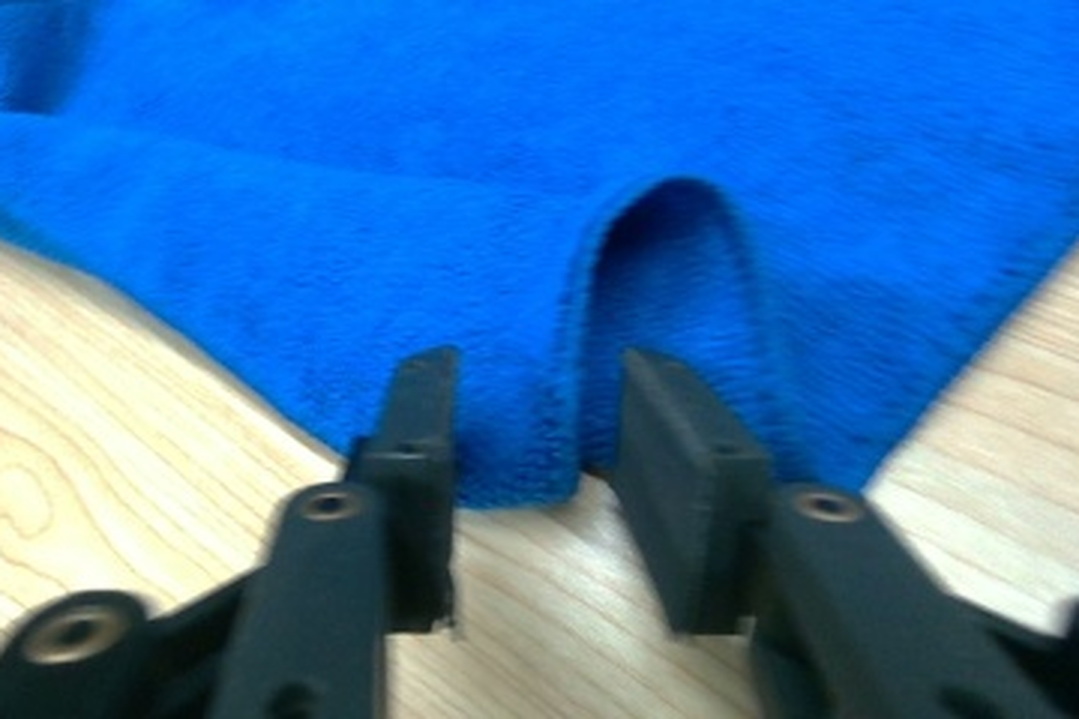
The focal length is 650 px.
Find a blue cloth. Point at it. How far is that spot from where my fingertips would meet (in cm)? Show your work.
Where the fingertips would meet: at (532, 396), depth ≈ 11.2 cm
Blue cloth: at (771, 187), depth ≈ 11.6 cm
Forward = object depth − fingertip depth = 11.6 − 11.2 = 0.4 cm
Right of the fingertips ≈ 4.3 cm
Down from the fingertips ≈ -3.7 cm
Distance = √(forward² + right² + down²) = √(0.4² + 4.3² + (-3.7)²) = 5.7 cm
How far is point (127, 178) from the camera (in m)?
0.167
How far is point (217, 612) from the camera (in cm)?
6.5
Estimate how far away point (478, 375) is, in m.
0.106
